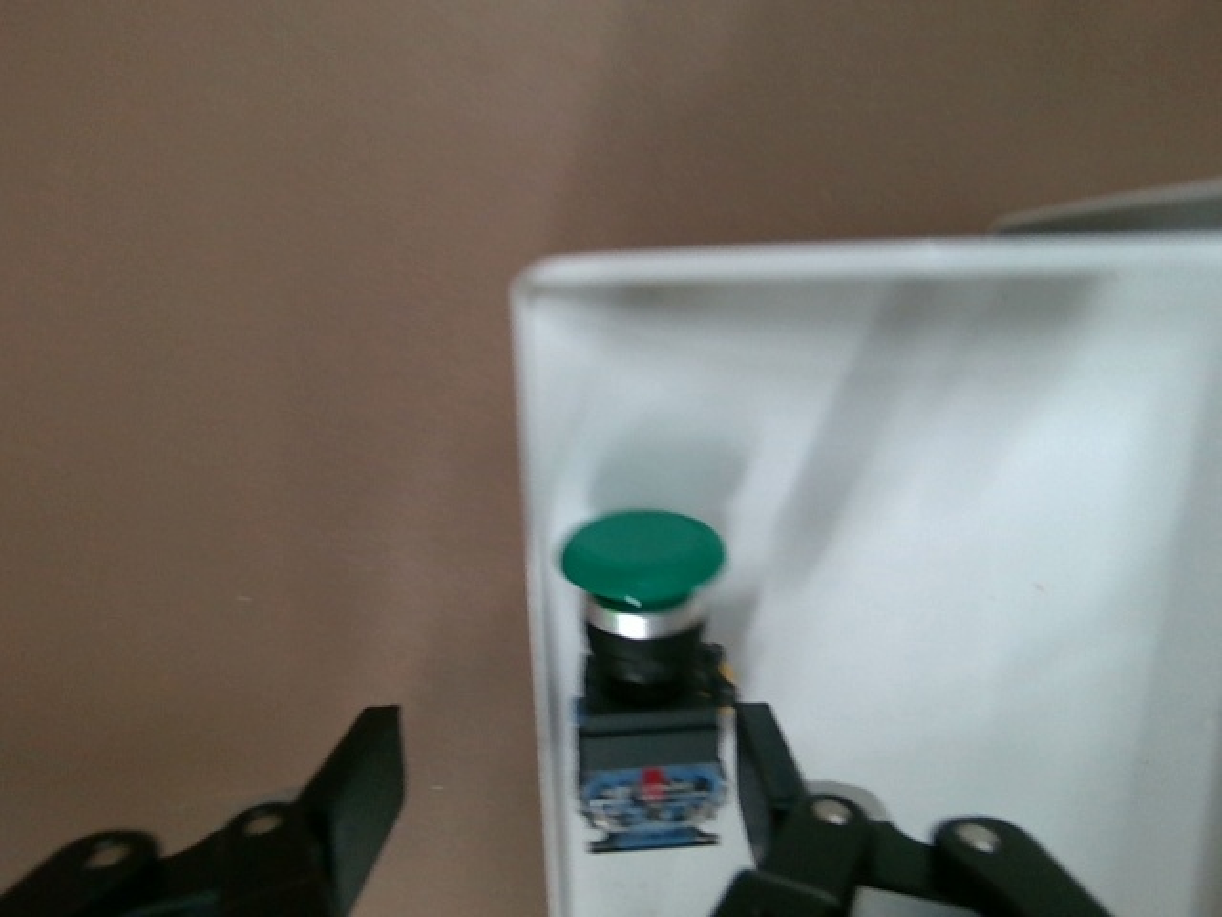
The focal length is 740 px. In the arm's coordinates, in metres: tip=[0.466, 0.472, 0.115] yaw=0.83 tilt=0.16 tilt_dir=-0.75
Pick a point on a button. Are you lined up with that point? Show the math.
Button: pixel (644, 660)
Where the gripper would land: (567, 730)
Gap right in the picture ≈ 0.018 m
Gap up in the picture ≈ 0.016 m
Picture right, in the arm's axes = (cos(yaw), sin(yaw)) = (cos(0.83), sin(0.83)) = (0.675, 0.738)
Picture up, in the arm's axes = (-sin(yaw), cos(yaw)) = (-0.738, 0.675)
Move = gap right × picture right + gap up × picture up = 0.018 × (0.675, 0.738) + 0.016 × (-0.738, 0.675) = (0.000, 0.024) m
New position = tip + move = (0.466, 0.472) + (0.000, 0.024) = (0.466, 0.496) m
Distance to move = √(0.000² + 0.024²) = 0.024 m
Lined up (within 0.02 m)? 0.024 ≥ 0.02, so no
